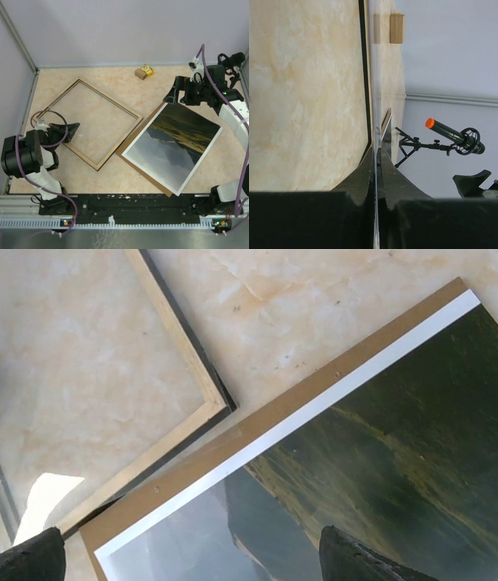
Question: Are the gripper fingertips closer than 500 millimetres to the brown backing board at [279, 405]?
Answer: yes

